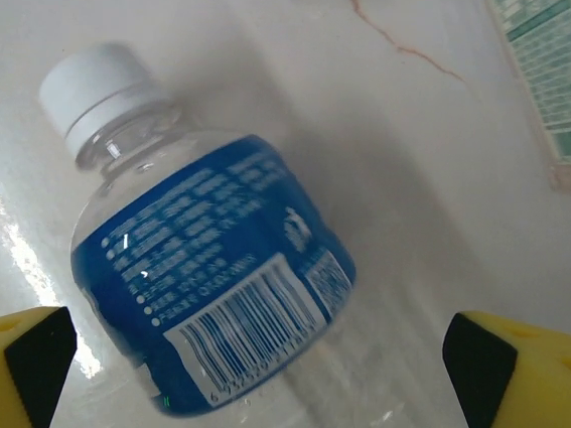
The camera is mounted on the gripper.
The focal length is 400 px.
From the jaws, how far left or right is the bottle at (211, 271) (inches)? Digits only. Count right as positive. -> -0.4
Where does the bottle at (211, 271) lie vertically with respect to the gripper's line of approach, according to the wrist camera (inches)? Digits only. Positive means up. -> 0.9
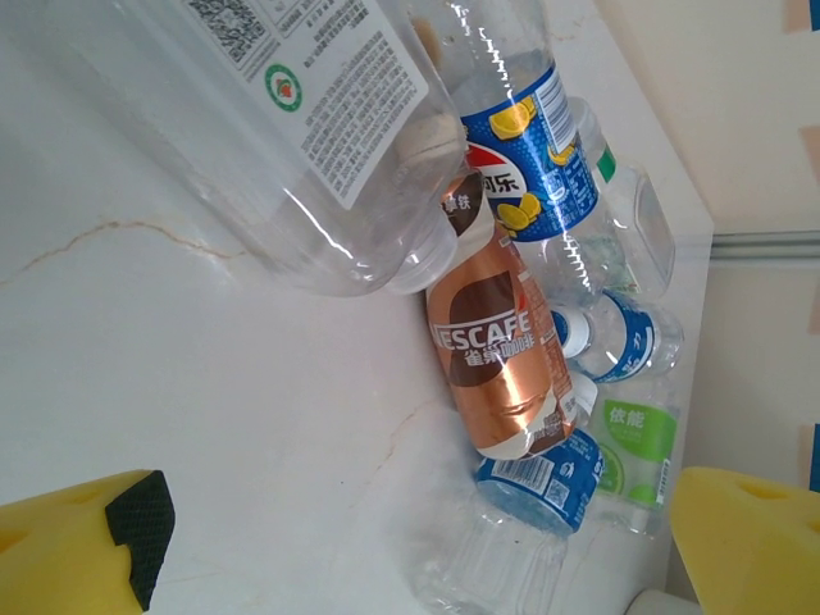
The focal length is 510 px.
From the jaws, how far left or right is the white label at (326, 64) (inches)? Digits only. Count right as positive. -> -1.1
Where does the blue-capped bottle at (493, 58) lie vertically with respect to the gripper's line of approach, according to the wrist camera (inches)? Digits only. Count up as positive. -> 3.0
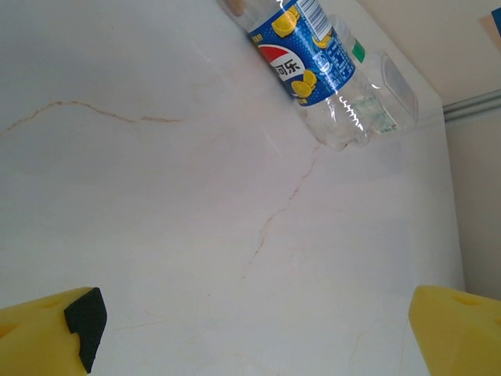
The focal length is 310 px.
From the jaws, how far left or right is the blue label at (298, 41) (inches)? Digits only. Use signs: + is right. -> 1.3
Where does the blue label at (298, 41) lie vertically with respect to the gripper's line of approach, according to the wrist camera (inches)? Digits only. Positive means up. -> 2.8
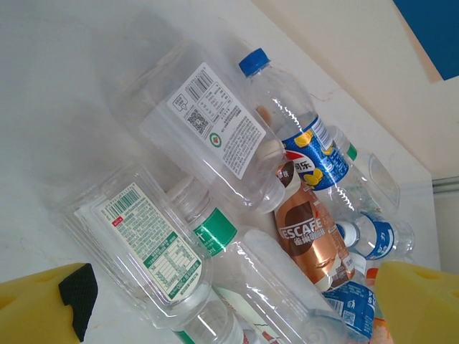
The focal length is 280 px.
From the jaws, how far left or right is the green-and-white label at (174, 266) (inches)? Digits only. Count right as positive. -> -1.4
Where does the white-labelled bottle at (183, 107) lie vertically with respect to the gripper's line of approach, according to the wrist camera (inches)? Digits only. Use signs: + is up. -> 0.9
